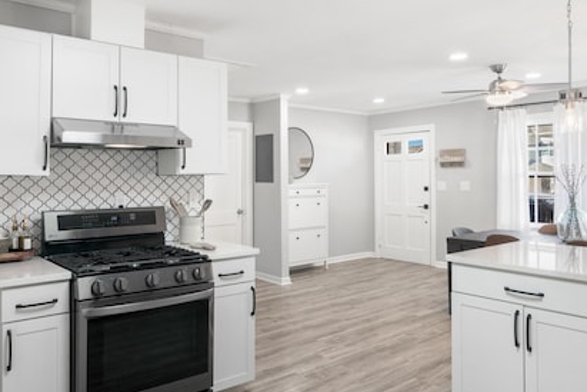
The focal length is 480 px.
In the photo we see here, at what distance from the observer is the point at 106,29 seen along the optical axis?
2781mm

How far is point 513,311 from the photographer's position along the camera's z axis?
2523mm

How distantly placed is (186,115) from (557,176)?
4.85 metres

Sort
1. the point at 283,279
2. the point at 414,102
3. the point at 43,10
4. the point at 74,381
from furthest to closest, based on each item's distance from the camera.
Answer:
1. the point at 414,102
2. the point at 283,279
3. the point at 43,10
4. the point at 74,381

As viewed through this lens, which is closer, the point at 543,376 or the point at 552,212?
the point at 543,376

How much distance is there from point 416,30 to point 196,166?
1.97 meters

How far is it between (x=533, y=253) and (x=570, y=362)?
26.6 inches

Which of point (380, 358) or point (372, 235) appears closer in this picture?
point (380, 358)

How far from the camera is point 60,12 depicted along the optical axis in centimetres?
286

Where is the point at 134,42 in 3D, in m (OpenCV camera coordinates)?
(-0.99, -0.96, 2.90)

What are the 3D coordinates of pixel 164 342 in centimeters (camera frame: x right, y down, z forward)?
(-69, 78, 252)

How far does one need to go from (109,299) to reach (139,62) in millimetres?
1446

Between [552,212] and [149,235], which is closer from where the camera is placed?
[149,235]

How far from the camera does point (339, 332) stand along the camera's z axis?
172 inches

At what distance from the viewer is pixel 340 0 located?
3050mm

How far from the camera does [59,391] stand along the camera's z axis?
7.35 feet

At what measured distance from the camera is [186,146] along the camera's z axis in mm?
2966

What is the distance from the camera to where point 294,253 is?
6.74 meters

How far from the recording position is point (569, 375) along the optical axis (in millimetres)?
2361

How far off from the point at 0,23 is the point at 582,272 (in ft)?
10.8

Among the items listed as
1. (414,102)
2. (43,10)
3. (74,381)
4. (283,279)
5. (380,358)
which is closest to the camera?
(74,381)

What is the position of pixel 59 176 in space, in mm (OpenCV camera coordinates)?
(-1436, -118, 2824)

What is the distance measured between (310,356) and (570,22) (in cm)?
308
